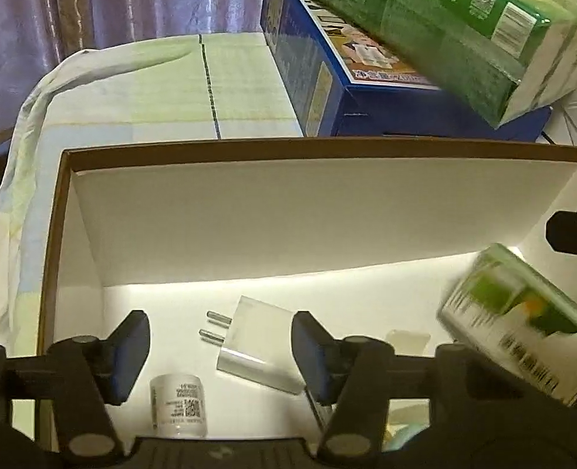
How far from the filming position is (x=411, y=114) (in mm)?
321

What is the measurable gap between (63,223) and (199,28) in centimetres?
127.6

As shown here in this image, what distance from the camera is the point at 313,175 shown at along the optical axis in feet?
0.713

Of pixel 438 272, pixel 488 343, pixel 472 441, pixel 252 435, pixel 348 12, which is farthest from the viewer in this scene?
pixel 348 12

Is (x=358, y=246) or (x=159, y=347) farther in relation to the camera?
(x=358, y=246)

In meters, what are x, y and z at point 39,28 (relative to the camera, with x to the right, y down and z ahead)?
(-0.733, -0.624, 1.055)

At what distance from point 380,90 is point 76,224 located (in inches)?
8.80

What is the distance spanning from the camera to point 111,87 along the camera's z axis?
38.5 centimetres

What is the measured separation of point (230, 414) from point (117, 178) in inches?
5.58

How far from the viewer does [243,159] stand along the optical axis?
19.9 centimetres

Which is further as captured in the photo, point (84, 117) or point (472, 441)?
point (84, 117)

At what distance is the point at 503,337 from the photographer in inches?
9.93

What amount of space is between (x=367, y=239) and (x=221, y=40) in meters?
0.321

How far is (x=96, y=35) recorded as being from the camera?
3.700ft

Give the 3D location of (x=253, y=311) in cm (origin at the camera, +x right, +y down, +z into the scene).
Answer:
(-1.9, 4.3, 24.3)

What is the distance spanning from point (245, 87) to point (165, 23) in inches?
38.54

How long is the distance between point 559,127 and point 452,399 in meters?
0.516

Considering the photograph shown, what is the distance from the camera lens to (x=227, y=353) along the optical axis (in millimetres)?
227

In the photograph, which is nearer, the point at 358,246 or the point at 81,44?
the point at 358,246

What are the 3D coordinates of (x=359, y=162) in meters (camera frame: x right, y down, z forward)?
(0.036, -0.036, 0.218)

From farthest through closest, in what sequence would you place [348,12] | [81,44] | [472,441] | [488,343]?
[81,44]
[348,12]
[488,343]
[472,441]

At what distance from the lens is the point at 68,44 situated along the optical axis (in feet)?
3.572

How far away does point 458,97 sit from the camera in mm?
305
